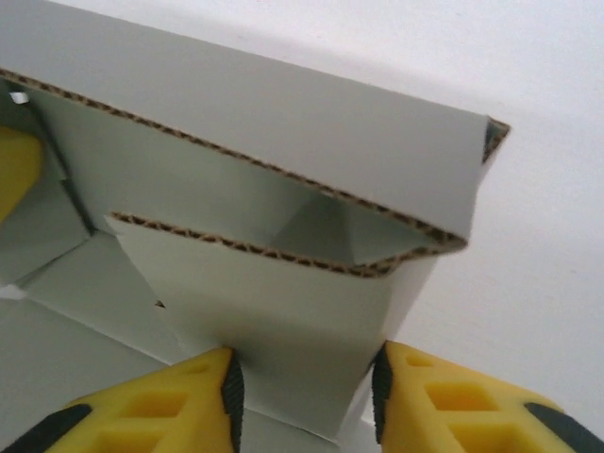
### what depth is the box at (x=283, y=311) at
0.069 metres

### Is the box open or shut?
Open

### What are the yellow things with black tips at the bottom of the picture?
They look like the fingers of the gripper holding the camera.

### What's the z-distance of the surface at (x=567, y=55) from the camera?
0.169 metres

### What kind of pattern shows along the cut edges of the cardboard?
Brown wavy corrugation

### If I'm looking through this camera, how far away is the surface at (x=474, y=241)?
0.151 metres

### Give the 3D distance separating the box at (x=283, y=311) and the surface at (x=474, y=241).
0.110 metres

